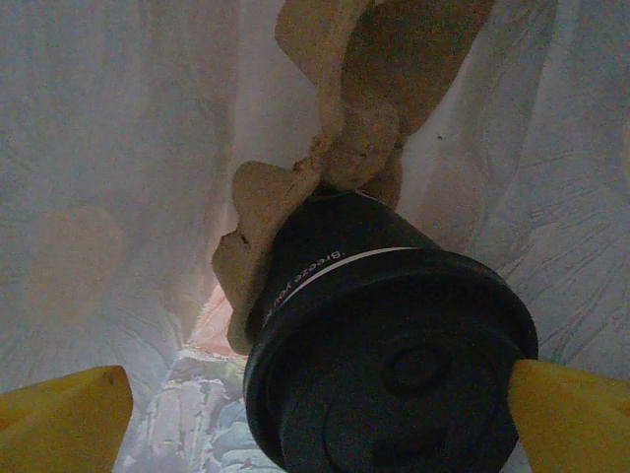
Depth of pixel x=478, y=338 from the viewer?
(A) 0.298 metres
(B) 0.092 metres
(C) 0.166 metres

B

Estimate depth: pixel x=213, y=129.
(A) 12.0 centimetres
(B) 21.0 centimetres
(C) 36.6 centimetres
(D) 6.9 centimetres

B

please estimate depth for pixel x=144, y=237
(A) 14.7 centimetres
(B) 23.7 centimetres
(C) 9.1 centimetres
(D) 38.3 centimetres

B

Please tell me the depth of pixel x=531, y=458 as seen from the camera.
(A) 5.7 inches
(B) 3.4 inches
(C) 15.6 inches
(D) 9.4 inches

B

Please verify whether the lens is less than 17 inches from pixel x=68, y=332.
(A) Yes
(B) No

A

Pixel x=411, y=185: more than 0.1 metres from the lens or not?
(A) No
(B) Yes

B

